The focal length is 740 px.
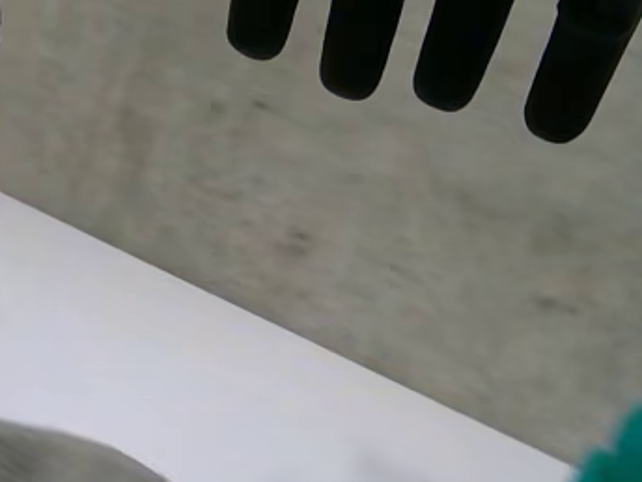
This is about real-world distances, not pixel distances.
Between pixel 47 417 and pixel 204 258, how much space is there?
32.8 centimetres

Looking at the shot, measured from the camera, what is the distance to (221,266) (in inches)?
25.34

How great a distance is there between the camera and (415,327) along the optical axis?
0.603 meters

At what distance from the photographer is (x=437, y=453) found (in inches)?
18.57

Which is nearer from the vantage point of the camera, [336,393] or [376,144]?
[336,393]

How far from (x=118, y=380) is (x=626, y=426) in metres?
0.249

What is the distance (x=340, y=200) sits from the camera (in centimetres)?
61.4

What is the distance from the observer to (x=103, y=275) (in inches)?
21.94

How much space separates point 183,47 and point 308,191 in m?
0.171

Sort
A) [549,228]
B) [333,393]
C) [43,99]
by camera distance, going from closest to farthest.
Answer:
1. [333,393]
2. [549,228]
3. [43,99]

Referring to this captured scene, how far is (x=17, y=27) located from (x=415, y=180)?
0.406 meters

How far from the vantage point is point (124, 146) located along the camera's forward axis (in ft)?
2.174

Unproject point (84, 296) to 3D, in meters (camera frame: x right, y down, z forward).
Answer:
(-0.163, 0.038, 0.495)

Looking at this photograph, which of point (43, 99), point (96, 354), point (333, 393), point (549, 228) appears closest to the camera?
point (96, 354)

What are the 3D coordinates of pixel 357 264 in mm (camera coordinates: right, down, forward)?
(29, 19, 613)

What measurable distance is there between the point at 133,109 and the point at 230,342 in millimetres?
258

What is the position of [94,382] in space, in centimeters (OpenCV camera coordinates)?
(-11.9, 7.4, 37.7)

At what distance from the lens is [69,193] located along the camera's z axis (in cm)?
67.9

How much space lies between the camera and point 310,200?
621 millimetres

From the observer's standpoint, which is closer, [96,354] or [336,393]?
[96,354]

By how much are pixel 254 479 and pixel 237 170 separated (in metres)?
0.344

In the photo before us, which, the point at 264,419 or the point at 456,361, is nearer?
the point at 264,419

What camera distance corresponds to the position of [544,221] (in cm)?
57.5
